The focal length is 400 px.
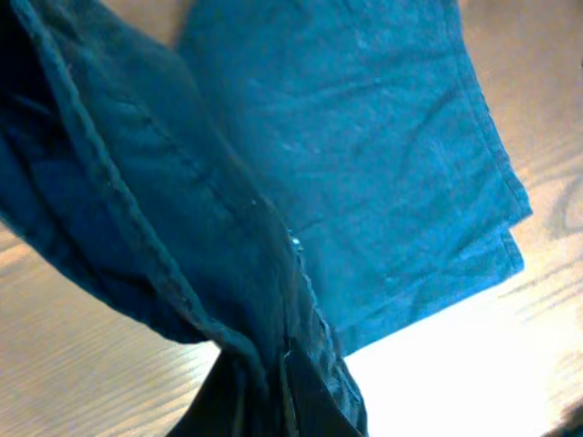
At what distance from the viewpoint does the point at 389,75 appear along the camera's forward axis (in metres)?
0.341

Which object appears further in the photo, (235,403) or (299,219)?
(299,219)

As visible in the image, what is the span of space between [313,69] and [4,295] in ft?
1.060

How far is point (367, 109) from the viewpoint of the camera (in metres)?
0.341

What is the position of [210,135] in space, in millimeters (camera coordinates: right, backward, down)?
(-66, -318, -68)

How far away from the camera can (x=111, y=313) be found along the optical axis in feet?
1.073

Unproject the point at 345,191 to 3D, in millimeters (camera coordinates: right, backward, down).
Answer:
(46, -343, -23)

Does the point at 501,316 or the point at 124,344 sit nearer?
the point at 124,344

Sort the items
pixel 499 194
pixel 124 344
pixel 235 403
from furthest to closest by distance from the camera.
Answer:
pixel 499 194 > pixel 124 344 > pixel 235 403

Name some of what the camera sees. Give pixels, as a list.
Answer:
- cloth (239, 244)

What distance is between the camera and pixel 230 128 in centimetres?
32.7

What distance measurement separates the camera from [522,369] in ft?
1.232

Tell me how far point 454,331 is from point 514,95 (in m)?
0.216

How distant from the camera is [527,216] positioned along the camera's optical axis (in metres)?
0.366

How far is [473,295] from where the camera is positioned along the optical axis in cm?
36.5

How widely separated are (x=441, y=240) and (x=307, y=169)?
0.135m

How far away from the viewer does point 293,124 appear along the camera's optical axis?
33.4 centimetres

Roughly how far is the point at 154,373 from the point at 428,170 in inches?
11.69
